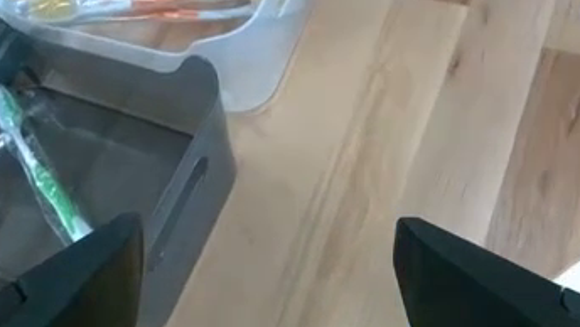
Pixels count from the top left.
distance camera to the green toothbrush seen at (36,167) (cm): 31
distance camera to point (550,145) (cm): 30
distance camera to point (557,113) (cm): 30
distance camera to point (555,9) (cm): 33
distance camera to point (418,75) (cm): 33
distance camera to point (76,289) (cm): 7
3D distance between the green toothbrush seen at (36,167) and point (545,186) (cm): 28
